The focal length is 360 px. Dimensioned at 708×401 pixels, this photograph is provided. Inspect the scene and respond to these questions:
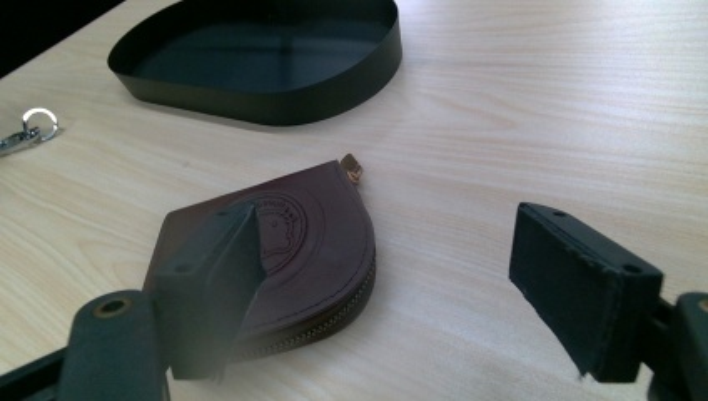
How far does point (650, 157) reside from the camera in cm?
18.1

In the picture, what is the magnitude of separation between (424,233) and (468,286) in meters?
0.035

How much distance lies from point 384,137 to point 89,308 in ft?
0.628

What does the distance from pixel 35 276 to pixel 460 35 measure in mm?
339

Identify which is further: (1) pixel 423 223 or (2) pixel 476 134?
(2) pixel 476 134

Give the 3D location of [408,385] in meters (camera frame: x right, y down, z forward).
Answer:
(0.022, 0.073, 0.142)

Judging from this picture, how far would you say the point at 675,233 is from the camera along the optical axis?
6.13 inches

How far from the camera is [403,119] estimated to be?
240mm

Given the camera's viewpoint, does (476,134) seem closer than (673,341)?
No

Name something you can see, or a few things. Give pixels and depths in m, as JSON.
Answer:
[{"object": "black oval tray", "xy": [268, 104], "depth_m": 0.250}, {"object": "brown leather zip pouch", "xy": [309, 234], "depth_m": 0.165}, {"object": "carabiner", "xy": [25, 129], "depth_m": 0.346}]

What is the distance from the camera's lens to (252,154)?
251mm

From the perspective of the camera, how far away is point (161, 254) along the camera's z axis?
6.86 inches

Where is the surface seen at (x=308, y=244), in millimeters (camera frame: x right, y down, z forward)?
(-20, 20, 162)

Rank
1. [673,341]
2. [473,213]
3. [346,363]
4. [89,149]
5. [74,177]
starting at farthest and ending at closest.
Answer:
[89,149] → [74,177] → [473,213] → [346,363] → [673,341]

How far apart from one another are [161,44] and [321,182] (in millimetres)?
339

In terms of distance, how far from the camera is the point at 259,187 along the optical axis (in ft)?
0.628

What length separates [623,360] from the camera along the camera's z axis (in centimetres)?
6.6

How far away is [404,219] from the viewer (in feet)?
0.627
